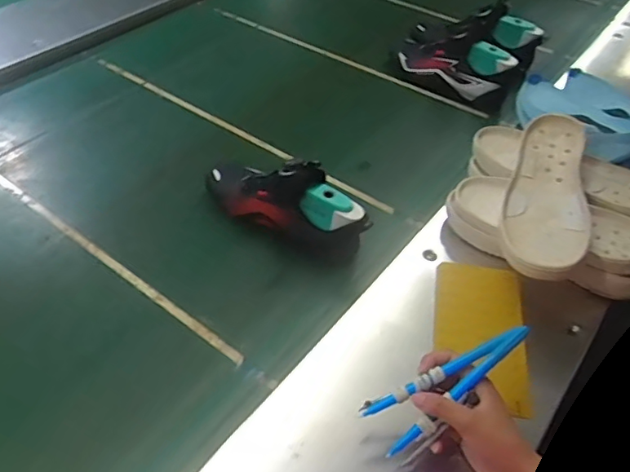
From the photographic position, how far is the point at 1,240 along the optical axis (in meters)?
0.732

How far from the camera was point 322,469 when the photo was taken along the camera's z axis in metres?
0.508

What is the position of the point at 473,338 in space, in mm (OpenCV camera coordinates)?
(179, 116, 615)

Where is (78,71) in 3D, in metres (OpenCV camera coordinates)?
(-0.442, -0.309, 1.019)

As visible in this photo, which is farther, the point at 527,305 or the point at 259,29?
the point at 259,29

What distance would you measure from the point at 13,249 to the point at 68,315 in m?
0.137

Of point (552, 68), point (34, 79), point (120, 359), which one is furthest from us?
point (552, 68)

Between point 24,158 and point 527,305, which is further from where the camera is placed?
point 24,158

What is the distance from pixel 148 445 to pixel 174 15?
36.61 inches

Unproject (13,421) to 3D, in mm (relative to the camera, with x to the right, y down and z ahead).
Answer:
(-320, 197, 580)

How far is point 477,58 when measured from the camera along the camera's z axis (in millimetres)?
926

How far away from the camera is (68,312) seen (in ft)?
2.195

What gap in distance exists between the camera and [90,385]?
0.610 m

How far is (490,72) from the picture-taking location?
3.053 feet

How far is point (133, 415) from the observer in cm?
58.8

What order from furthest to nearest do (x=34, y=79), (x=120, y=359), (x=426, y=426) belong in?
(x=34, y=79) > (x=120, y=359) > (x=426, y=426)

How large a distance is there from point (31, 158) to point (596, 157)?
0.819 m

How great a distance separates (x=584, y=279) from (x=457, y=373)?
23.2 centimetres

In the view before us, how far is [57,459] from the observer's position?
55.6cm

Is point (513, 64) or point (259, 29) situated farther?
point (259, 29)

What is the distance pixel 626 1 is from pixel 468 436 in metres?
1.722

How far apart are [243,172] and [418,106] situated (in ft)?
1.276

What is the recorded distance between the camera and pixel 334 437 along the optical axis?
20.99 inches
